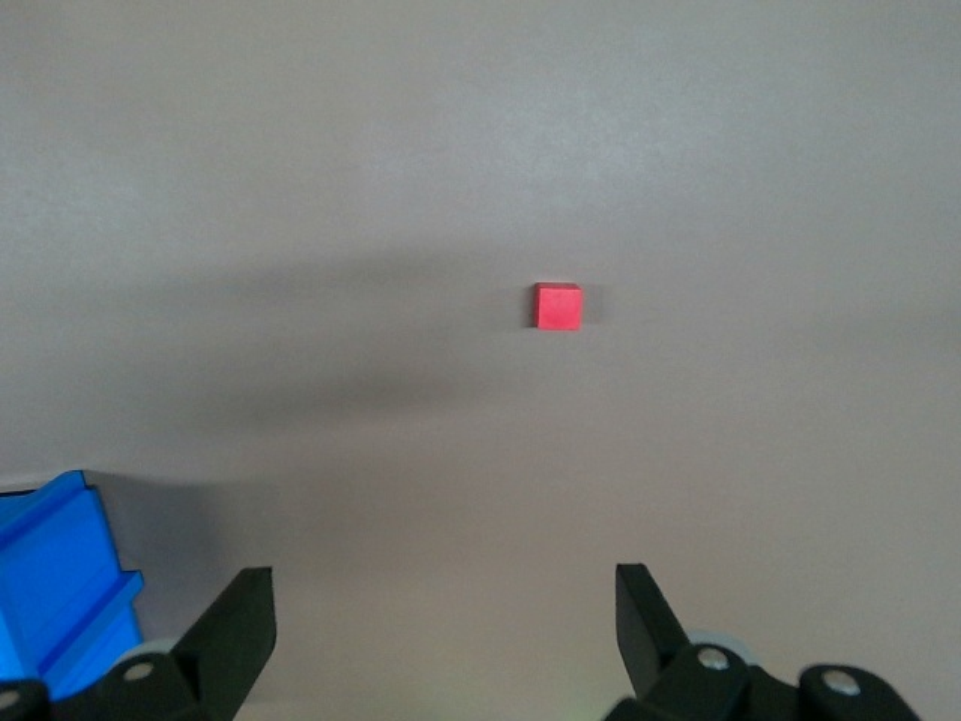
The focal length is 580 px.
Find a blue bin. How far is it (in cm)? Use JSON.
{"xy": [68, 619], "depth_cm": 50.0}
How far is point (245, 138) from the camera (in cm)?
47.8
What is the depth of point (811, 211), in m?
0.498
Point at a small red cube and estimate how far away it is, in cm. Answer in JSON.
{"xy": [559, 301], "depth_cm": 48.7}
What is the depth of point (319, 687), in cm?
63.1
